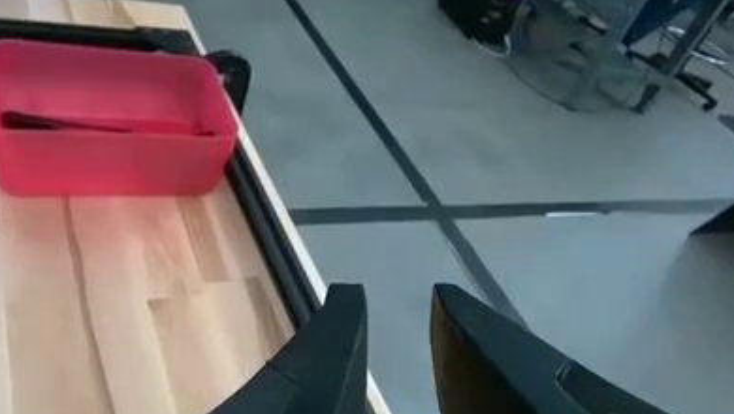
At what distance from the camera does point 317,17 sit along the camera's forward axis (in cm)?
306.4

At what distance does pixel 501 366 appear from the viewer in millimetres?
76

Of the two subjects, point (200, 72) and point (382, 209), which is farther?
point (382, 209)

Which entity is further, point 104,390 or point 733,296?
point 733,296

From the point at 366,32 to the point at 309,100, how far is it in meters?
0.870

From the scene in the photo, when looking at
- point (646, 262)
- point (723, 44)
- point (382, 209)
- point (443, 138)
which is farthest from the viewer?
point (723, 44)

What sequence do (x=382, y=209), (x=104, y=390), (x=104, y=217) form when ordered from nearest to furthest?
(x=104, y=390) → (x=104, y=217) → (x=382, y=209)

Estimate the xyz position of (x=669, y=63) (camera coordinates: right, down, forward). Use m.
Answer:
(1.623, -0.774, 3.306)

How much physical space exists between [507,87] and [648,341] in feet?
5.249

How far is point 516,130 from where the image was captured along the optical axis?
279.3 cm

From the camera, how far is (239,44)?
2592mm

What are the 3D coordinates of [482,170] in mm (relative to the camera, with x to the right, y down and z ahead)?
(456, -145, 2426)

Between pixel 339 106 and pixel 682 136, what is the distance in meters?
2.055

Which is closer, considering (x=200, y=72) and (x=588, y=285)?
(x=200, y=72)

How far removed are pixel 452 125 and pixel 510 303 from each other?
40.07 inches

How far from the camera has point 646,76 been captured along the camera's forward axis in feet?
11.048

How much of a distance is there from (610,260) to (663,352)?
398mm

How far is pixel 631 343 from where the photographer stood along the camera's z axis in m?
1.909

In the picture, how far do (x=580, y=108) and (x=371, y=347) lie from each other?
2.206 meters

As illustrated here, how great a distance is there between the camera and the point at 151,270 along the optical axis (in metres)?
0.445

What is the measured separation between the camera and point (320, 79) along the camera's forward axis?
2.574 m

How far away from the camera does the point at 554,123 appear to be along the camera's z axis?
2991mm

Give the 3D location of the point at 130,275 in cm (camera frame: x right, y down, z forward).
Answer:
(-17.0, 4.9, 43.4)
